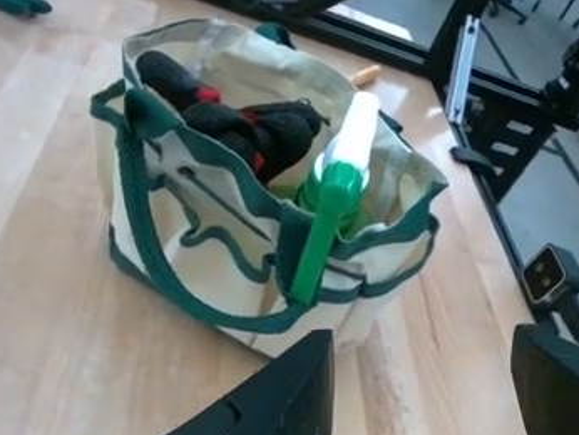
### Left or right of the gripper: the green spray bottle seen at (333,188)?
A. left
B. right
A

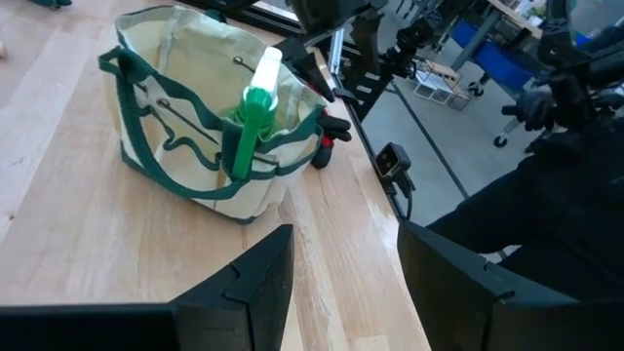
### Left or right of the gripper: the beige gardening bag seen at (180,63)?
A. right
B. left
B

